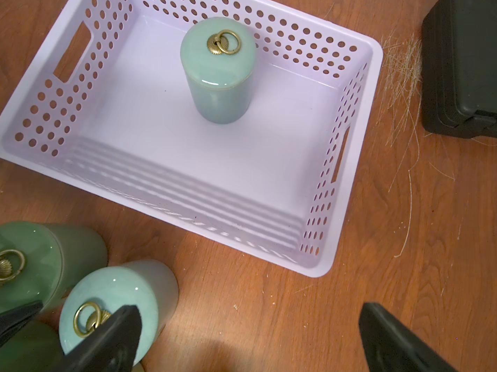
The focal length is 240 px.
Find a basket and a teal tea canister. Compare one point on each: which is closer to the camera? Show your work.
Basket: pixel (249, 182), depth ~ 30.6 cm
Teal tea canister: pixel (217, 45), depth ~ 23.2 cm
Comparison: 23.2 < 30.6
Closer to the camera: teal tea canister
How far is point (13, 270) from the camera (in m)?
0.190
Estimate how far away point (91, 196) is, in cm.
29.1
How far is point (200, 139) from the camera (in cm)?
31.2
